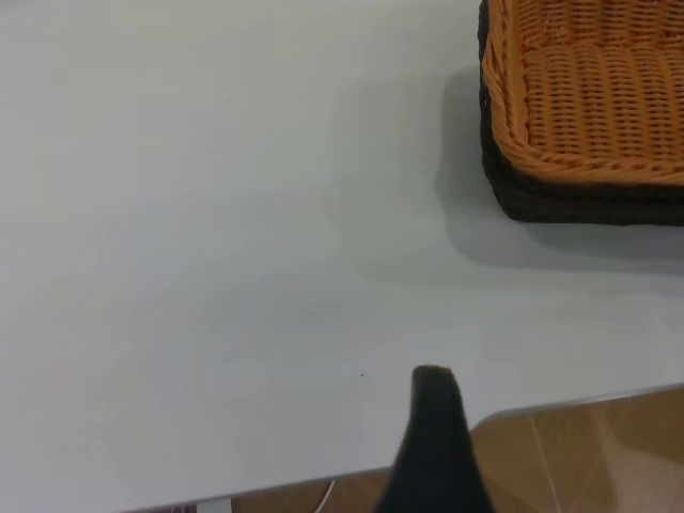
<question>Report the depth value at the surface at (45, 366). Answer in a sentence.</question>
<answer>From the viewpoint of this photo, the surface at (45, 366) is 47.5 centimetres away.</answer>
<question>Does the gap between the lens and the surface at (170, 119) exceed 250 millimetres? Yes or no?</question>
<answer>yes</answer>
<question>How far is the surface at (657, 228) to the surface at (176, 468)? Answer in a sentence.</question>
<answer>The actual distance between the surface at (657, 228) and the surface at (176, 468) is close to 41.0 centimetres.</answer>
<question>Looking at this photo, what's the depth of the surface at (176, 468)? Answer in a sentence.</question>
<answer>The estimated depth of the surface at (176, 468) from the camera is 44.7 centimetres.</answer>
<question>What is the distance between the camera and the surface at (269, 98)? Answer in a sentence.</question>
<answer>The distance from the camera to the surface at (269, 98) is 58.3 centimetres.</answer>
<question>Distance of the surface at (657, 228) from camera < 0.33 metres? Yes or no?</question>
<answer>no</answer>
